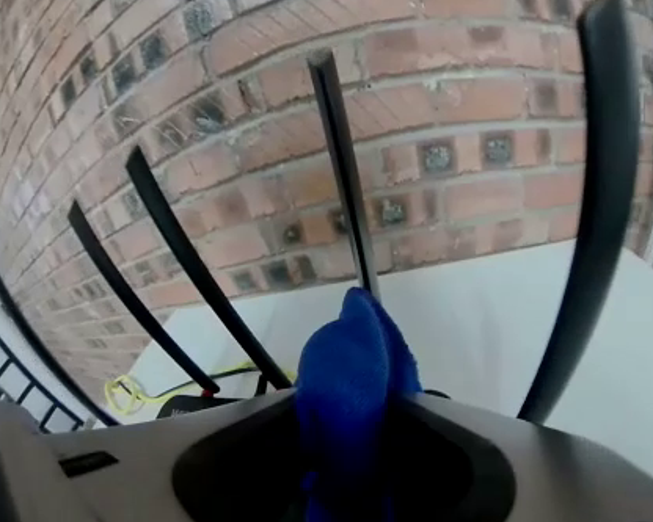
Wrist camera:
### In this picture, how far from the camera is pixel x=196, y=370?
0.193 metres

### How far do you reckon pixel x=350, y=400 is from the blue cloth at pixel x=355, y=356?
0.017 metres

### How much farther away does pixel x=207, y=102 sit than the blue cloth at pixel x=355, y=356?
0.169 metres

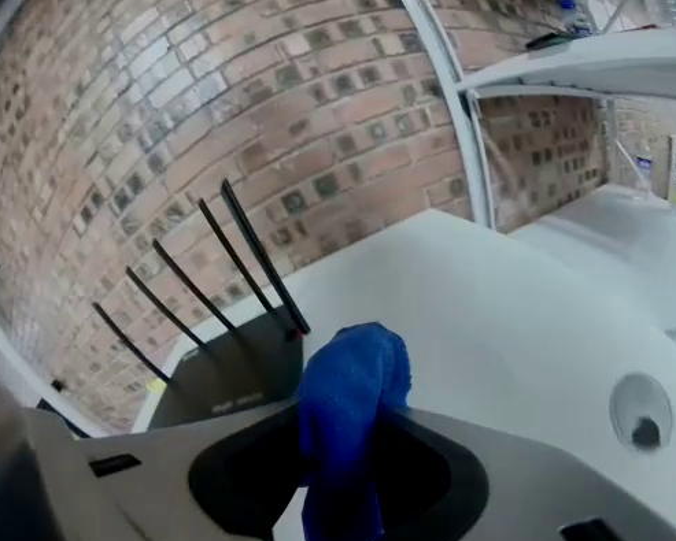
### In this picture, how far from the camera is the bunched blue cloth at pixel x=351, y=403?
0.078 metres

### How far do you reckon pixel x=285, y=362 is from the bunched blue cloth at pixel x=351, y=403?
0.142 metres

### How much farther away does pixel x=259, y=152 sit than pixel x=454, y=425?
0.345 metres

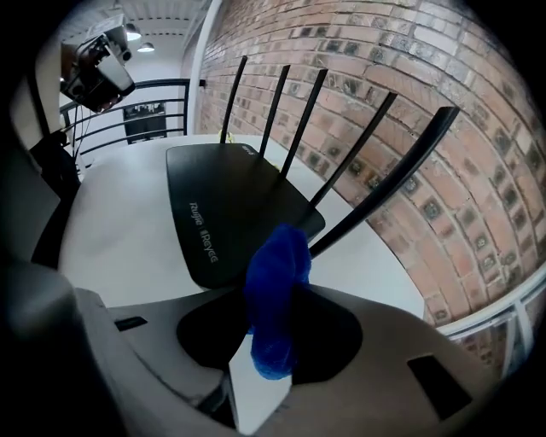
### In this picture, how far from the camera is the blue cloth at pixel x=275, y=256?
0.094 metres

### How far do you reckon the blue cloth at pixel x=275, y=256 is from the router at pixel x=230, y=200?
0.093 metres

### How much farther away does the router at pixel x=230, y=200 sit than pixel x=210, y=242?
0.041 metres

